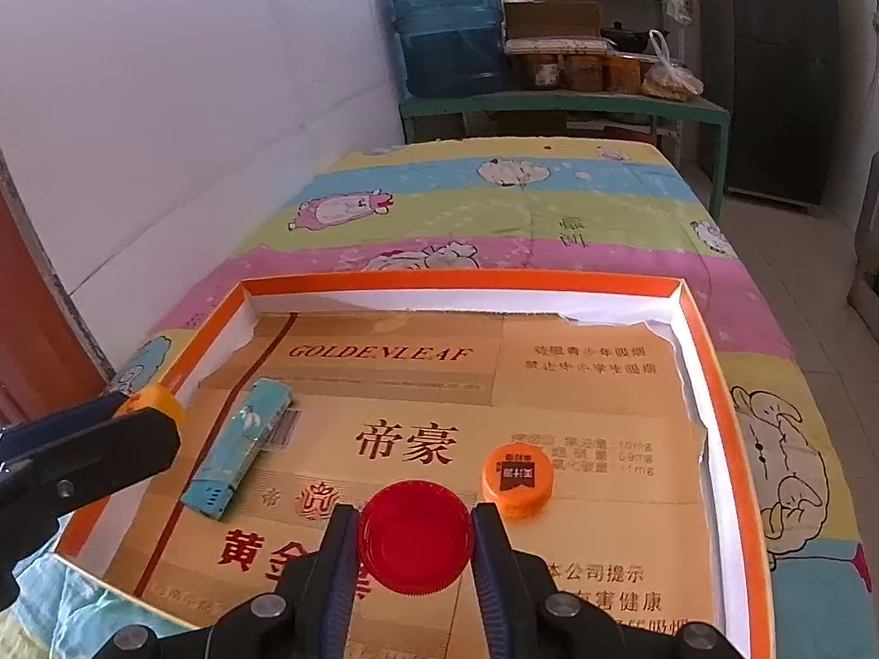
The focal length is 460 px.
Width-wise, the small orange cap at pixel [516, 475] comes in at 0.029m.
Of the small orange cap at pixel [516, 475] and the red cap at pixel [415, 529], the more remote from the camera is the small orange cap.
The distance of the red cap at pixel [415, 529] from the small orange cap at pixel [516, 475] is about 0.080m.
